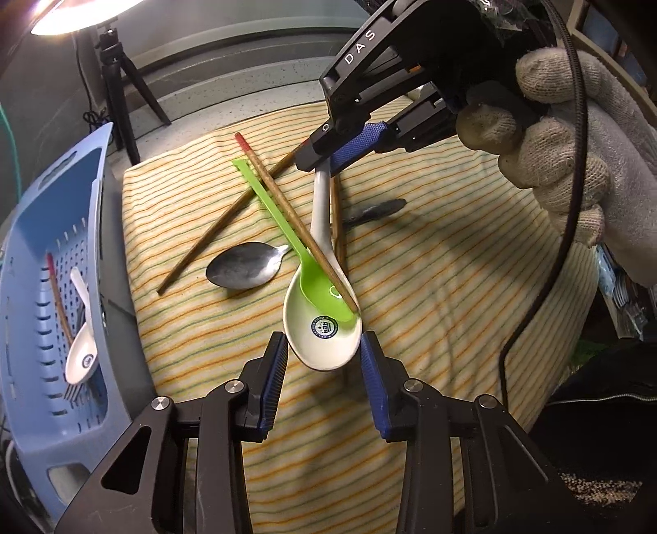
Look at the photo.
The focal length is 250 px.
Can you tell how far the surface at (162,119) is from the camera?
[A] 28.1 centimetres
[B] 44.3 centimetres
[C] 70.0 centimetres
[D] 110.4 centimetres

[A] 28.1 centimetres

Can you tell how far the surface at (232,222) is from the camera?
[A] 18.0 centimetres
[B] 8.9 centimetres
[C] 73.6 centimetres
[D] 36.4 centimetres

[A] 18.0 centimetres

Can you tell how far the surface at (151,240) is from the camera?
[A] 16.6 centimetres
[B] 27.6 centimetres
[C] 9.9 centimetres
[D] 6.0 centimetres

[A] 16.6 centimetres

